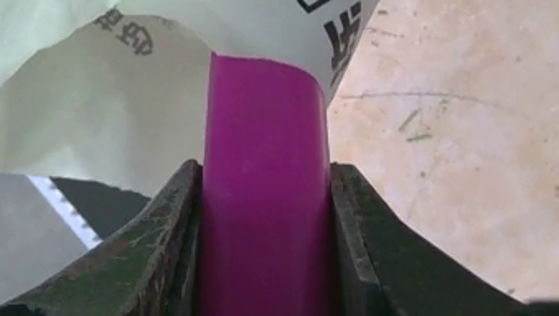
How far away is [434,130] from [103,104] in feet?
0.880

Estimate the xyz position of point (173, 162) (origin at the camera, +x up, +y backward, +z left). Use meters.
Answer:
(-0.001, -0.179, 0.026)

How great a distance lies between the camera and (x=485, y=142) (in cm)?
40.8

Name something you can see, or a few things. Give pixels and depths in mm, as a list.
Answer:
- magenta scoop (264, 170): 123 mm

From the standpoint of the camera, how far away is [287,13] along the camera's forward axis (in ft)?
0.455

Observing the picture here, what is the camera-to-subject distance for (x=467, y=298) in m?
0.080

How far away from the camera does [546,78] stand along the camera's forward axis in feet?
1.262

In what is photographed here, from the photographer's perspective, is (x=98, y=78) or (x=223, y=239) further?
(x=98, y=78)

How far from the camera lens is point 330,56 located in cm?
14.2

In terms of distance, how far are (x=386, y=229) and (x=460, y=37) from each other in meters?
0.295

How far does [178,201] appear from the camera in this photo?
117 mm

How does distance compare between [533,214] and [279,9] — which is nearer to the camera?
[279,9]

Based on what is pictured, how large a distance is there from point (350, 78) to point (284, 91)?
27.0 centimetres

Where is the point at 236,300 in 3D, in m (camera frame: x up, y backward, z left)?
(-0.021, -0.111, 0.006)

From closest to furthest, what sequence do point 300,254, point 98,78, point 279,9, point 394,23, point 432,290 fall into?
1. point 432,290
2. point 300,254
3. point 279,9
4. point 98,78
5. point 394,23

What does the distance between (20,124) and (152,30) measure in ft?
0.129

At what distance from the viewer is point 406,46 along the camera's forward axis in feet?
1.262

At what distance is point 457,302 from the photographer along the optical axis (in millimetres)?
79
